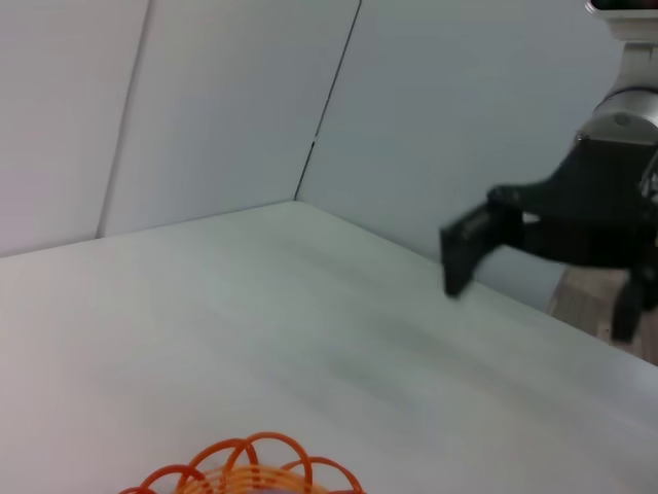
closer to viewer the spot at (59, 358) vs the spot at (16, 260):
The spot at (59, 358)
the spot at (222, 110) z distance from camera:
0.622 m
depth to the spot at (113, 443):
0.338 m
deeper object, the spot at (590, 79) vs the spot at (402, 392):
The spot at (590, 79)
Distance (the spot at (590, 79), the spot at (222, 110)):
0.415 m
